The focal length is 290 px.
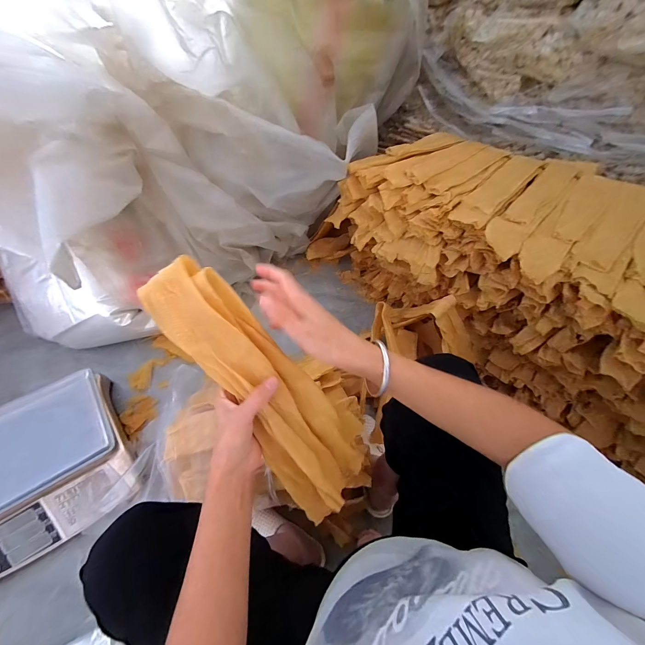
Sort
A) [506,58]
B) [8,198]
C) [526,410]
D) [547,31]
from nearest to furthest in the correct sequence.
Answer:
1. [526,410]
2. [8,198]
3. [547,31]
4. [506,58]

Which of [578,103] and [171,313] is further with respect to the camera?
[578,103]

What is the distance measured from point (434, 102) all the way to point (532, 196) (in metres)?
0.567

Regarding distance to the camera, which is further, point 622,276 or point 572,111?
point 572,111

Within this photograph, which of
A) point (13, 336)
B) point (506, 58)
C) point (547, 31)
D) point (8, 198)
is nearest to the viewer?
point (8, 198)

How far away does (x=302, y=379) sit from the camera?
351mm

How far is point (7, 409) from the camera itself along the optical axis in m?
0.674

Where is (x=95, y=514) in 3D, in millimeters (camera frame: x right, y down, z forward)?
(-481, 407, 610)

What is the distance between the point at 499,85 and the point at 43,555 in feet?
5.301

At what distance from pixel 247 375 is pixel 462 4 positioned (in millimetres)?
1116

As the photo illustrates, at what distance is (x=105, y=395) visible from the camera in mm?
740

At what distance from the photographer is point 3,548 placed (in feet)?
1.940

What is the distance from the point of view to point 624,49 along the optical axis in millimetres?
630

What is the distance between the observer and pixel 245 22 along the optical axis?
76.0 cm

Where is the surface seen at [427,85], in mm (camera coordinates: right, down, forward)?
(348, -785, 953)

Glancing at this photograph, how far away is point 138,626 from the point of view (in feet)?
1.088

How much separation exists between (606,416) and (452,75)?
3.438 feet

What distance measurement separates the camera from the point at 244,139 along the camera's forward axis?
0.781 meters

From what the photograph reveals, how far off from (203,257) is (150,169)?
25.0cm

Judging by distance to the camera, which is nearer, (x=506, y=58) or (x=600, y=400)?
(x=600, y=400)

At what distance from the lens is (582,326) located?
0.561 m

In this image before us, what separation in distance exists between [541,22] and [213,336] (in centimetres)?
101.4

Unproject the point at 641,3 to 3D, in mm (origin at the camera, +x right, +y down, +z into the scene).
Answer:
(662, -663, 598)
